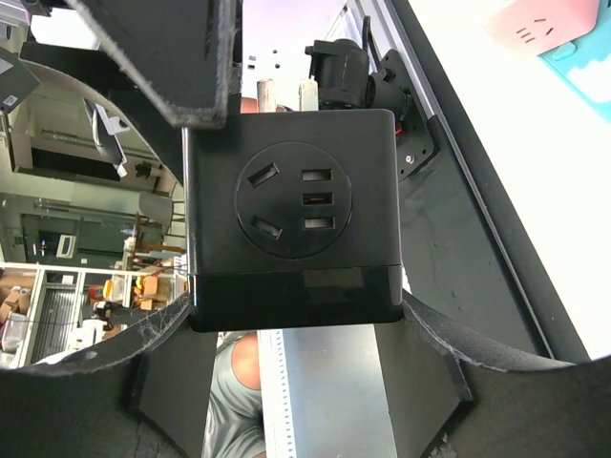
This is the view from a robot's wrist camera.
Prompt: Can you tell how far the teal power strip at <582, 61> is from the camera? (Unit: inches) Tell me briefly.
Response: From the viewpoint of this photo, the teal power strip at <582, 61> is 10.7 inches away.

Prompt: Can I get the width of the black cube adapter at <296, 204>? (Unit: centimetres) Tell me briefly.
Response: The real-world width of the black cube adapter at <296, 204> is close to 5.6 centimetres.

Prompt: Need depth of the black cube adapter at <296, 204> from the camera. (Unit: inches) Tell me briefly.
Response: The estimated depth of the black cube adapter at <296, 204> from the camera is 4.0 inches.

